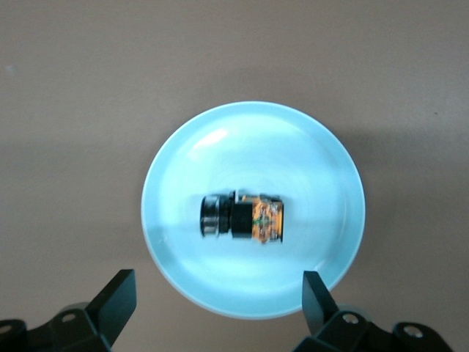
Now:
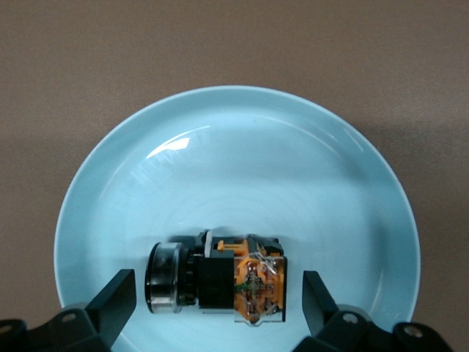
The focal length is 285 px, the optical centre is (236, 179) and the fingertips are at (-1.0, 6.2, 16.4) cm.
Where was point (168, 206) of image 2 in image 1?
[210, 174]
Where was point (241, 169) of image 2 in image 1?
[257, 153]
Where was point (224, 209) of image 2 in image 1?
[246, 176]
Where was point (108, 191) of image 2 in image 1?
[173, 165]
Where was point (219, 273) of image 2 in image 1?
[243, 213]
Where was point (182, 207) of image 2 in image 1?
[219, 175]
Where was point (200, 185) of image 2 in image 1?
[231, 162]
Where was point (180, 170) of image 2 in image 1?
[218, 152]
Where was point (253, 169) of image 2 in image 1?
[264, 153]
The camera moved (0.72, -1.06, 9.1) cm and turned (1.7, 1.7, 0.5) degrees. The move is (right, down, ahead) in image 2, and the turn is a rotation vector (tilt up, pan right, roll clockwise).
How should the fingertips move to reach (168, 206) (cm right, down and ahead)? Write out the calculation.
In image 1: (210, 174)
Lens distortion: small
Without the rotation = (210, 174) rotated by (-1.7, -1.7, -0.5) degrees = (201, 183)
Disparity in x = 201 − 168 = 33 px
Pixels from centre = 201 − 236 = -35 px
Depth = (focal length × move right − pixels from centre × move ahead) ÷ disparity = (285 × 0.72 − (-35) × 9.1) ÷ 33 = (205.2 − (-318.5)) ÷ 33 = 523.7 ÷ 33 = 15.9 cm
Right of the camera = (x − centre x) × depth ÷ focal length = (168 − 236) × 15.9 ÷ 285 = -3.8 cm
Down from the camera = (y − centre y) × depth ÷ focal length = (206 − 179) × 15.9 ÷ 285 = 1.5 cm
From the fingertips = (right, down, depth) − fingertips = (-3.8, 1.5, 15.9) − (-1.0, 6.2, 16.4) = (-2.8, -4.7, -0.5) cm
Between the fingers? no
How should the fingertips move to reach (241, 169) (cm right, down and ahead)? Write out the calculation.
In image 1: (257, 153)
Lens distortion: small
Without the rotation = (257, 153) rotated by (-1.7, -1.7, -0.5) degrees = (248, 161)
Disparity in y = 161 − 169 = -8 px, too small to triangulate
Depth by eye ≈ 14.8 cm
Right of the camera = (x − centre x) × depth ÷ focal length = (241 − 236) × 14.8 ÷ 285 = 0.3 cm
Down from the camera = (y − centre y) × depth ÷ focal length = (169 − 179) × 14.8 ÷ 285 = -0.5 cm
From the fingertips = (right, down, depth) − fingertips = (0.3, -0.5, 14.8) − (-1.0, 6.2, 16.4) = (1.3, -6.7, -1.6) cm
Between the fingers? no
